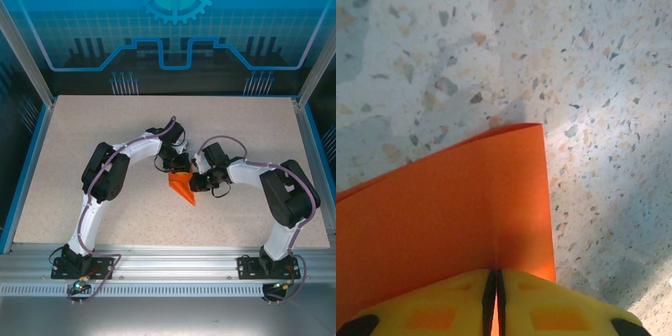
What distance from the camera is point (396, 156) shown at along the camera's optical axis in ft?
0.21

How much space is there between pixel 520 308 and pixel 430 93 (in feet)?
0.16

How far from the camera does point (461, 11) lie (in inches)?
2.35

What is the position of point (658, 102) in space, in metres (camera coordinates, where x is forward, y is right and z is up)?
(0.107, 0.051, 0.022)

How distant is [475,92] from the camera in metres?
0.07

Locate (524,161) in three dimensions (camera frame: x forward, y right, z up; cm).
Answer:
(8.0, 0.5, 0.2)

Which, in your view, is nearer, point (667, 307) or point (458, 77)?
point (458, 77)

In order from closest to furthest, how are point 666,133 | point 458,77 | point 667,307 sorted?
point 458,77
point 666,133
point 667,307

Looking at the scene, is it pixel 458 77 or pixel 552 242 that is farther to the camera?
pixel 552 242

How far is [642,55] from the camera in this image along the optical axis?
94mm

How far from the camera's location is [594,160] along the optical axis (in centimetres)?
10.0

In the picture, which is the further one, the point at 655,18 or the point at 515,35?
the point at 655,18

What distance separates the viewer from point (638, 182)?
119 mm

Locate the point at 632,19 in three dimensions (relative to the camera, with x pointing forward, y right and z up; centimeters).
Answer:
(8.6, 3.5, 4.0)

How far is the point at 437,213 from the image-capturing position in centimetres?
7.1

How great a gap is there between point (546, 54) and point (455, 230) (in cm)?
4.7

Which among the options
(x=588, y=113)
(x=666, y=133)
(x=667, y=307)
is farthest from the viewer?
(x=667, y=307)

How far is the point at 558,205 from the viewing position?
0.321ft

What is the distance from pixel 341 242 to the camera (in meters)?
0.06

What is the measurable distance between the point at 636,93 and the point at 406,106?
7.2 cm

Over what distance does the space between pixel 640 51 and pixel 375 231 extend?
0.09 meters

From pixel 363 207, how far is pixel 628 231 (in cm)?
10.5

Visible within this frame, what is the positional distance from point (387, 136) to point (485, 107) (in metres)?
0.02
